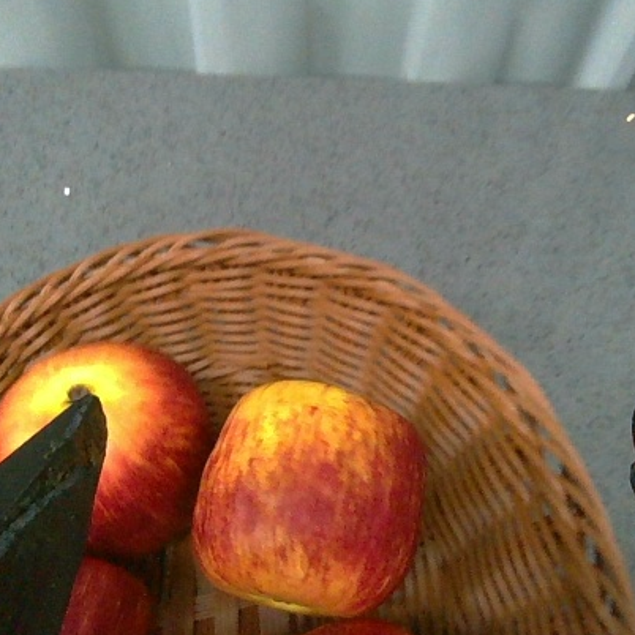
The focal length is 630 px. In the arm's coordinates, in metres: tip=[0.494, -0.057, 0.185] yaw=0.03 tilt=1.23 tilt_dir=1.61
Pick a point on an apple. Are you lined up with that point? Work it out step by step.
Apple: at (311, 492)
Going straight down, the gripper lands at: (327, 564)
Error right in the image ≈ -0.004 m
Error up in the image ≈ 0.018 m
Image right, in the arm's axes = (cos(yaw), sin(yaw)) = (cos(0.03), sin(0.03)) = (1.000, 0.030)
Image up, in the arm's axes = (-sin(yaw), cos(yaw)) = (-0.030, 1.000)
Move = error right * image right + error up * image up = -0.004 * (1.000, 0.030) + 0.018 * (-0.030, 1.000) = (-0.005, 0.018) m
Goal = tip + move = (0.494, -0.057) + (-0.005, 0.018) = (0.489, -0.039) m
Distance to move = sqrt((-0.005)^2 + 0.018^2) = 0.019 m
Lined up (within 0.02 m)? 0.019 < 0.02, so yes
